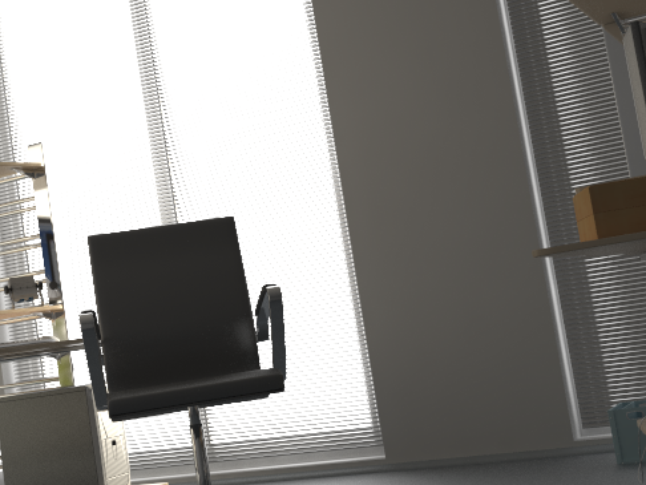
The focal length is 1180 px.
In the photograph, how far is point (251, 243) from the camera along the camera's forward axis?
5.53 m

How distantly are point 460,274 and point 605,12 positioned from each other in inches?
60.5

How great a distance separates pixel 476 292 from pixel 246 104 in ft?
4.79

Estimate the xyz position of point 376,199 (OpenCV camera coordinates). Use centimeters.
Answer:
(23, -18, 508)

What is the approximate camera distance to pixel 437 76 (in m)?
4.97

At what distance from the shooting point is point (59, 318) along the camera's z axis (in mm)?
4715

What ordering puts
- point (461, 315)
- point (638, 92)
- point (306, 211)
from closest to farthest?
point (638, 92)
point (461, 315)
point (306, 211)

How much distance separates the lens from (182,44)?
18.2ft

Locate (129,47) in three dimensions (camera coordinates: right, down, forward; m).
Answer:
(-0.96, -0.97, 5.81)

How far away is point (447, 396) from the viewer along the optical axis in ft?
16.2

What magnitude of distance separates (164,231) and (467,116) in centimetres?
165

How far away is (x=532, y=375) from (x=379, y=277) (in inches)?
29.8

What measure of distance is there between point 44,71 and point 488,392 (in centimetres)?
277

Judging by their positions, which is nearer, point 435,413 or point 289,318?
point 435,413

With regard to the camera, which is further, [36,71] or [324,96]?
[36,71]

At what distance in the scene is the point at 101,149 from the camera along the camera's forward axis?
588cm

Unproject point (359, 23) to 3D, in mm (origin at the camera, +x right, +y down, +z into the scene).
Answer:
(156, -948, 5109)

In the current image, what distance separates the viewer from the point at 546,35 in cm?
485

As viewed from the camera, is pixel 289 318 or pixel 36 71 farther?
pixel 36 71

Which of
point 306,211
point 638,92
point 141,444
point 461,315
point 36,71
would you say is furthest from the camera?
point 36,71

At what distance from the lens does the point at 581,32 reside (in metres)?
4.80

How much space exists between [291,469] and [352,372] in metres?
0.51

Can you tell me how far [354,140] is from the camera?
5120 mm
